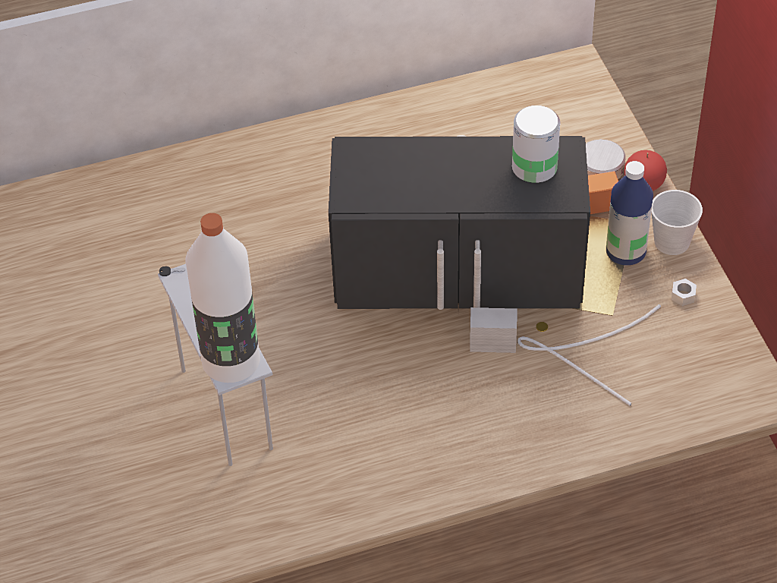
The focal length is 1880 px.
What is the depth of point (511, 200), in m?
3.036
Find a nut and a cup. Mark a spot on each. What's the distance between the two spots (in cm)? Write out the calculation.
Nut: at (682, 297), depth ~ 316.6 cm
Cup: at (674, 220), depth ~ 327.5 cm
Offset across the image ~ 13.3 cm
Depth offset = 327.5 - 316.6 = 10.9 cm
Distance = sqrt(offset across the image**2 + depth offset**2) = sqrt(13.3**2 + 10.9**2) = 17.2 cm
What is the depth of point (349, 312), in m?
3.188
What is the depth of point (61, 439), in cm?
303.1
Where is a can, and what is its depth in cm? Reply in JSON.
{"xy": [605, 157], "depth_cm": 335.9}
